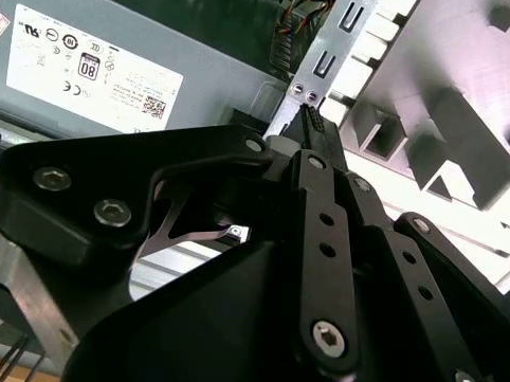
### With pixel columns counted from the left edge, is the white label near (x=61, y=66)'s column minus the centre column positive or negative?
negative

### Which side, left or right, should the arm veer to avoid clipping the white label near (x=61, y=66)?
right

